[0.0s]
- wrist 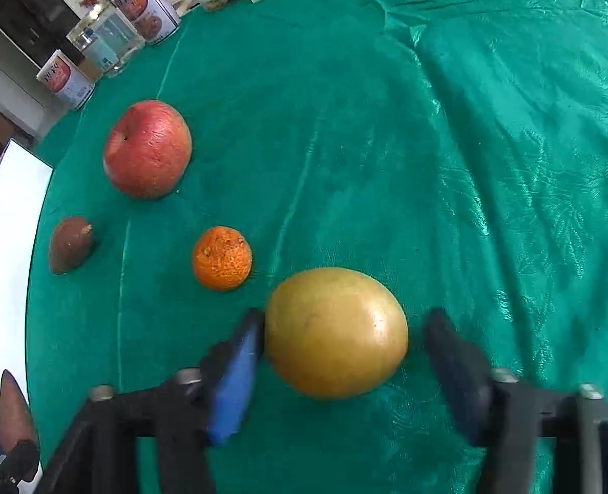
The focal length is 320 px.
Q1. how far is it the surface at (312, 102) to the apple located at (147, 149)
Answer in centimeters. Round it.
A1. About 11 cm.

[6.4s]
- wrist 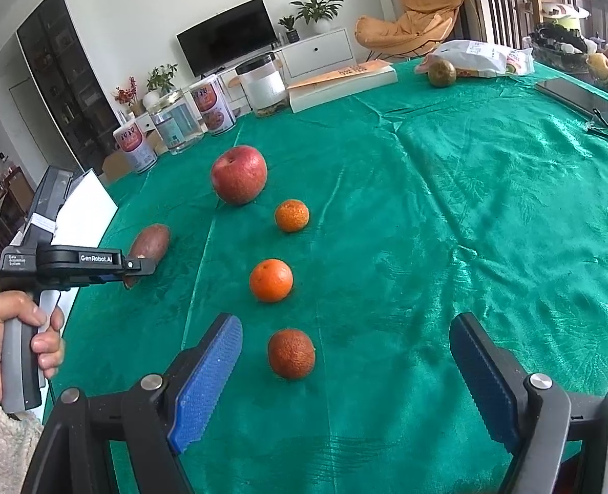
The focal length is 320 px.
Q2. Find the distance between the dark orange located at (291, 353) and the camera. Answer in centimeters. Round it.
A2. About 18 cm.

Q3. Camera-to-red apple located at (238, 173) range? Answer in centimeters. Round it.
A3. About 33 cm.

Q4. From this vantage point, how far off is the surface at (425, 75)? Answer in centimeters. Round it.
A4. About 49 cm.

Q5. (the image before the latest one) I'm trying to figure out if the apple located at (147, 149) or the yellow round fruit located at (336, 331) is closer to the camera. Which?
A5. The yellow round fruit.

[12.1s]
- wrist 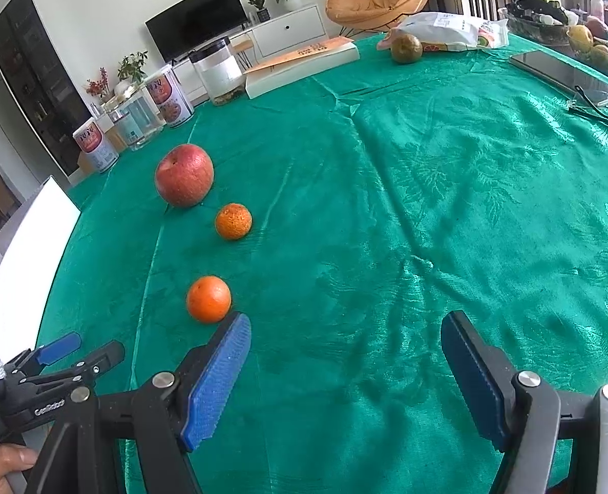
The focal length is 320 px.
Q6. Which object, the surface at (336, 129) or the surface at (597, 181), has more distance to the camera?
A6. The surface at (336, 129).

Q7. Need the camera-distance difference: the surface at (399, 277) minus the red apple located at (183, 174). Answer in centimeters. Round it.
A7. About -11 cm.

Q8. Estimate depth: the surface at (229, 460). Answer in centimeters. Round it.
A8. About 15 cm.

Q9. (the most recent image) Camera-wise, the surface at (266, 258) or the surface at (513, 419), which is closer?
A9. The surface at (513, 419).

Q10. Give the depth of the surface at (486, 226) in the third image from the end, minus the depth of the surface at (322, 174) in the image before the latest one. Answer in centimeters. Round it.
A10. -23 cm.

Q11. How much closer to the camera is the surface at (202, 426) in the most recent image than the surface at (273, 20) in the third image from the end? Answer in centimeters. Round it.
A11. 18 cm.

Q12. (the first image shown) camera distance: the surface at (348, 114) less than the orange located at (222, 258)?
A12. No.

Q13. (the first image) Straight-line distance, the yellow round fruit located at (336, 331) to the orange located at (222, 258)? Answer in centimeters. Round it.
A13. About 8 cm.

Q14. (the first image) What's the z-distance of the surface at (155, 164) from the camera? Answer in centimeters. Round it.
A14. About 18 cm.

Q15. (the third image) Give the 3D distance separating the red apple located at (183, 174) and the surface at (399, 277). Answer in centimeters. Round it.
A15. About 23 cm.

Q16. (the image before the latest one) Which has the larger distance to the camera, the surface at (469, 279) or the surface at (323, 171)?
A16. The surface at (323, 171).

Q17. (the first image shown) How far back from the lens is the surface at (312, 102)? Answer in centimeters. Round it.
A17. About 19 cm.

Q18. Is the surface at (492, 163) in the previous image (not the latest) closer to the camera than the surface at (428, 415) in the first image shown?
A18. No.

